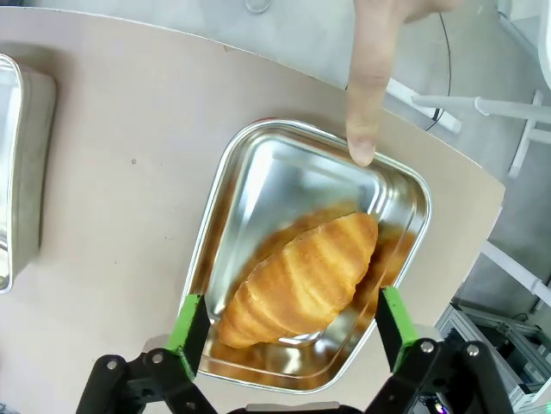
To fit around the golden-brown ridged bread at x=297, y=291, the fingers should spread 61 mm.
The distance between the lens and the golden-brown ridged bread at x=297, y=291 is 194 mm.
